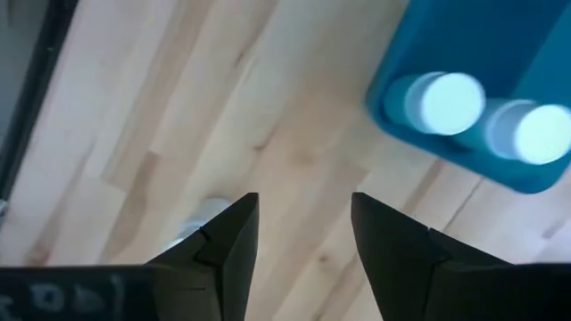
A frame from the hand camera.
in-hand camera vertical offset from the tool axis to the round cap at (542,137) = up 0.8 centimeters
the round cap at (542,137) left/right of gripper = right
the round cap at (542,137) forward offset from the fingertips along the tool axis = 6.6 centimeters
